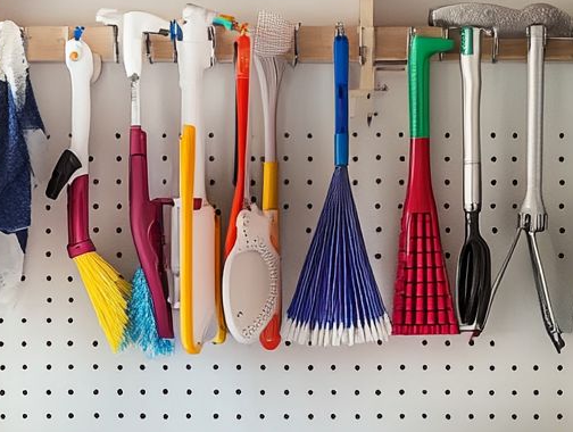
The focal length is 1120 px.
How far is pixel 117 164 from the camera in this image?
1748mm

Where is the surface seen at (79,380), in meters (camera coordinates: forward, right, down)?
(1.73, -0.32, 0.25)

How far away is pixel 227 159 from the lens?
1734 mm

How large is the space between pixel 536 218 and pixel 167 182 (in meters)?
0.56

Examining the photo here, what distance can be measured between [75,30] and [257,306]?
1.62 ft

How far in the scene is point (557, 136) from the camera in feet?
5.56

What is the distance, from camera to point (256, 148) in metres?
1.74

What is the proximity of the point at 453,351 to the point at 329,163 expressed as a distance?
345 millimetres

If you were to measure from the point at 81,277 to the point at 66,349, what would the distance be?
4.5 inches

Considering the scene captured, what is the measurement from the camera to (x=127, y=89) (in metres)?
1.76

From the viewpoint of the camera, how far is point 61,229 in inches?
68.7

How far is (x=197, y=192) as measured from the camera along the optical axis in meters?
1.67

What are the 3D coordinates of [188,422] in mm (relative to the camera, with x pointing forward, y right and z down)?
(1709, -150, 316)

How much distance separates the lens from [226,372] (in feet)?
5.61

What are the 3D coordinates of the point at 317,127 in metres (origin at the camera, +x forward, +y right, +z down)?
(1.72, 0.05, -0.13)

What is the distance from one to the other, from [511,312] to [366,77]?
16.3 inches

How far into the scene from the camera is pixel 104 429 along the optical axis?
1717 millimetres

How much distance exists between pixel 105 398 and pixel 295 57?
0.59 m
